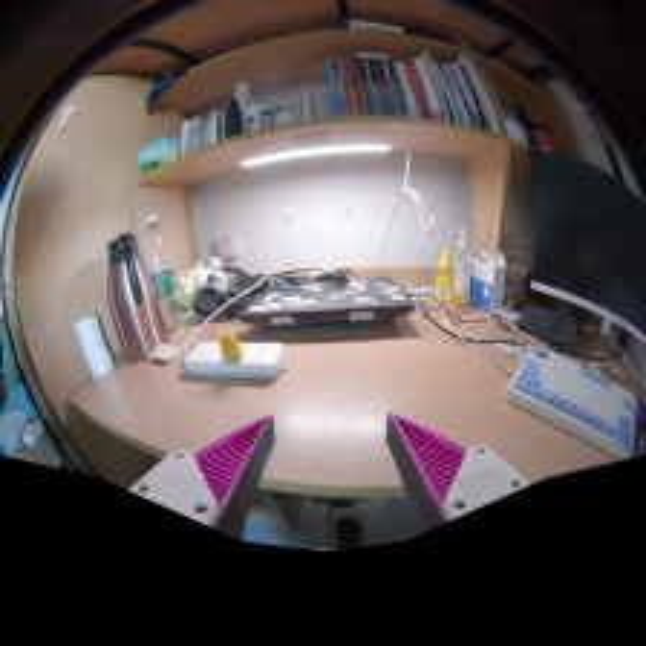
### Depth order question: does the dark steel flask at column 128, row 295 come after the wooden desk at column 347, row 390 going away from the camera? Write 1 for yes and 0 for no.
1

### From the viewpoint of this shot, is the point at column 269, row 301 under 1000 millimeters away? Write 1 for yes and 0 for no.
1

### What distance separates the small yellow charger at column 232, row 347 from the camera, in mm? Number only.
371

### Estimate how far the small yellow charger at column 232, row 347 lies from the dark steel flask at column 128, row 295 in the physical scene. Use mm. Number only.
290

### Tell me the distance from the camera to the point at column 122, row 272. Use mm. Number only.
397

